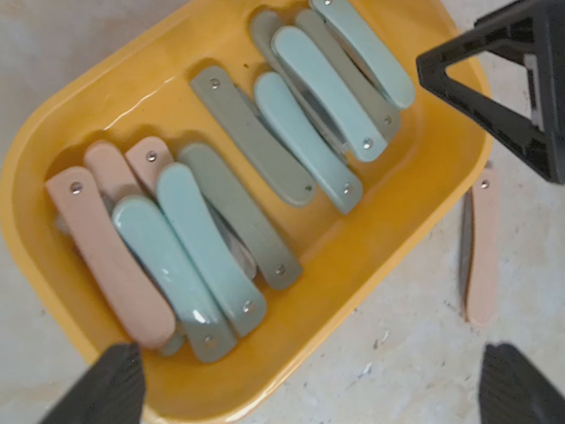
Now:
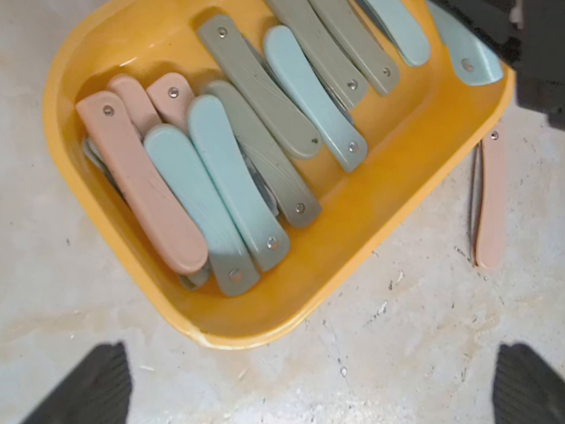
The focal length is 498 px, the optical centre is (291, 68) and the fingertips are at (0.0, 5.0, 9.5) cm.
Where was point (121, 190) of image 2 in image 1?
[87, 266]
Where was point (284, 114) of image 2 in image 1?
[277, 162]
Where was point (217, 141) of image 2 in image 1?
[186, 210]
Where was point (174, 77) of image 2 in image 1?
[153, 140]
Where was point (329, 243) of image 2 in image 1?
[309, 303]
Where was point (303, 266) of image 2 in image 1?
[283, 328]
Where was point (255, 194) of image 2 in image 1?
[229, 259]
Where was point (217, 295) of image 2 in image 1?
[193, 363]
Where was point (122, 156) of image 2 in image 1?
[86, 233]
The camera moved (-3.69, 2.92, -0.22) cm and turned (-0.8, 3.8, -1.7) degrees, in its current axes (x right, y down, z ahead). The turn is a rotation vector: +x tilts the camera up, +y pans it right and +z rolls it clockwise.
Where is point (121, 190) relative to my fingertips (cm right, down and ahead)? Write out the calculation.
Same point in image 1: (87, 266)
Lens distortion: small
With the camera's turn undone = (87, 266) rotated by (0.8, -3.8, 1.7) degrees = (43, 257)
Disparity in x = 43 - 121 = -78 px
Pixels from centre = 43 - 291 = -248 px
Depth = (focal length * move right - pixels from centre * move ahead) / disparity = (498 * (-3.69) - (-248) * (-0.22)) / (-78) = (-1837.62 - 54.56) / (-78) = -1892.18 / (-78) = 24.3 cm
Right of the camera: about -8.3 cm
Down from the camera: about 5.6 cm
Offset = (right, down, depth) - fingertips = (-8.3, 5.6, 24.3) - (0.0, 5.0, 9.5) = (-8.3, 0.6, 14.8) cm
If I closed now, would that point be between the fingertips? no
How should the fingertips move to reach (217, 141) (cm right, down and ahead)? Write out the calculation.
Same point in image 1: (186, 210)
Lens distortion: small
With the camera's turn undone = (186, 210) rotated by (0.8, -3.8, 1.7) degrees = (147, 201)
Disparity in x = 147 - 217 = -70 px
Pixels from centre = 147 - 291 = -144 px
Depth = (focal length * move right - pixels from centre * move ahead) / disparity = (498 * (-3.69) - (-144) * (-0.22)) / (-70) = (-1837.62 - 31.68) / (-70) = -1869.3 / (-70) = 26.7 cm
Right of the camera: about -4.0 cm
Down from the camera: about 3.7 cm
Offset = (right, down, depth) - fingertips = (-4.0, 3.7, 26.7) - (0.0, 5.0, 9.5) = (-4.0, -1.3, 17.2) cm
If I closed now, would that point be between the fingertips? no
